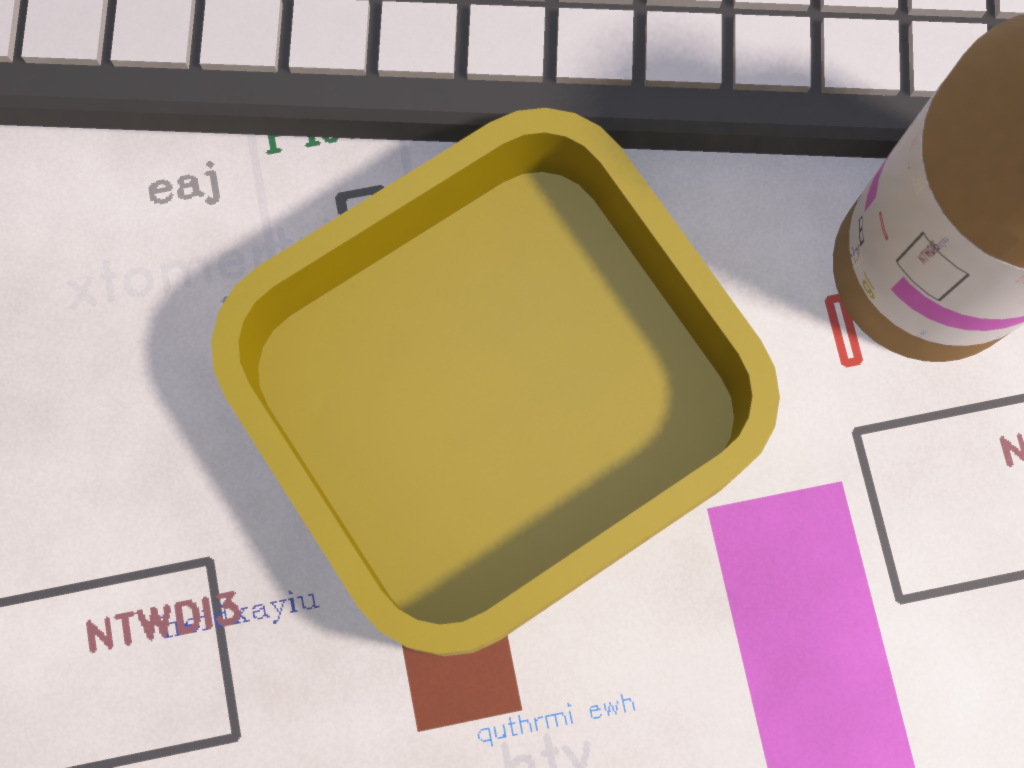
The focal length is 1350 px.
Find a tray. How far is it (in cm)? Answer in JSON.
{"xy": [494, 379], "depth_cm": 28.7}
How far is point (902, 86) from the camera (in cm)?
29.0
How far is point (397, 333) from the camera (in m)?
0.29
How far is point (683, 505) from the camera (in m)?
0.26
